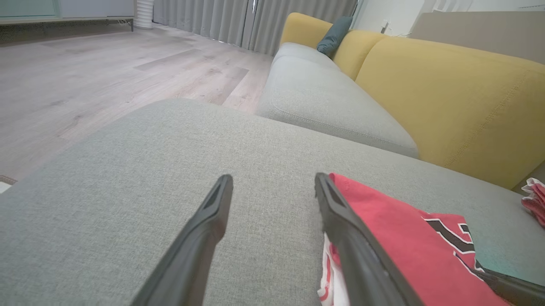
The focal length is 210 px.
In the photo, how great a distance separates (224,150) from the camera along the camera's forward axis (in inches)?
12.28

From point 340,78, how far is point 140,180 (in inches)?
47.35

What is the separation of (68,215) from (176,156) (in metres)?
0.126

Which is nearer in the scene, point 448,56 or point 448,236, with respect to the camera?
point 448,236

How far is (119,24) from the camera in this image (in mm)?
2628

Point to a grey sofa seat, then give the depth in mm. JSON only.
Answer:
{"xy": [323, 102], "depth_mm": 703}

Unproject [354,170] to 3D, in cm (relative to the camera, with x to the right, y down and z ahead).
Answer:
(13.7, 1.4, 34.8)

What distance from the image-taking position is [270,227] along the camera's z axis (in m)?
0.222

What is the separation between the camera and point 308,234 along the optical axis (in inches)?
8.89

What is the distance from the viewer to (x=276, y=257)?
19.9 centimetres

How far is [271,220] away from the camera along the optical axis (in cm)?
22.9

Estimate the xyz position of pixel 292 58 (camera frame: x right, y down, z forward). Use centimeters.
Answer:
(14.0, -71.9, 142.9)

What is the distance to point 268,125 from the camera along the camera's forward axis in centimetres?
43.4

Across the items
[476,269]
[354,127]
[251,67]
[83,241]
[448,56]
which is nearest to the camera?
[83,241]

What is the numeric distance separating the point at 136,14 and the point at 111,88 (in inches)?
86.00

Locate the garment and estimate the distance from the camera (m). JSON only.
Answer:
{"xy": [395, 242], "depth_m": 0.197}

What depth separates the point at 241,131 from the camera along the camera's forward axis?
374mm

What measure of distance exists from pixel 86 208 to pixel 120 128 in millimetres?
165

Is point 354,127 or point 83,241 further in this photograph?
point 354,127
